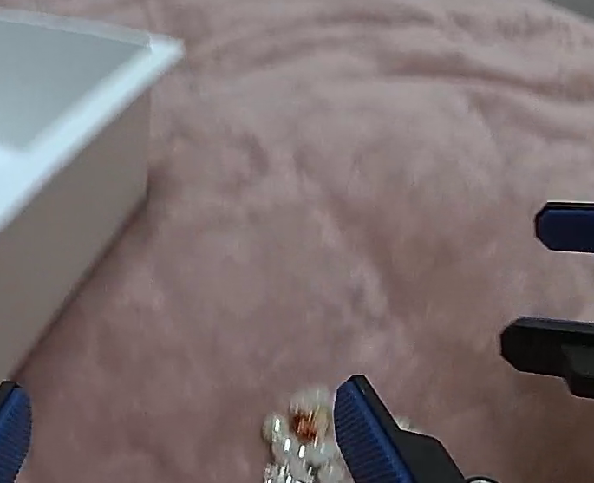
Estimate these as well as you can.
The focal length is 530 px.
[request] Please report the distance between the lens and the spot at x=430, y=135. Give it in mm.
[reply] About 369 millimetres.
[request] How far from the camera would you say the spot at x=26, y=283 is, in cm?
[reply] About 18.6 centimetres.
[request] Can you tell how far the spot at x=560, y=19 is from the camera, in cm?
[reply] About 53.4 centimetres.
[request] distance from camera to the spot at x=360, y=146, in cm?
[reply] About 35.1 centimetres.
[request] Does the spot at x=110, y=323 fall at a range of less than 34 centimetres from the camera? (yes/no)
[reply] Yes.
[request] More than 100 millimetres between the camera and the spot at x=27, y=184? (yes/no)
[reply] Yes.
